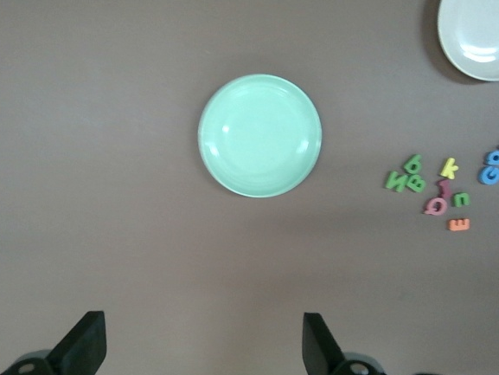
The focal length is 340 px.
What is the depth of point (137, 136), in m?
0.58
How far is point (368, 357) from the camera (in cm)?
66.5
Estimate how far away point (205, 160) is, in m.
0.56
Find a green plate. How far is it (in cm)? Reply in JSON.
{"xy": [260, 136], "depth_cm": 57.6}
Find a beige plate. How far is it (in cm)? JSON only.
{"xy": [473, 32], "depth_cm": 54.0}
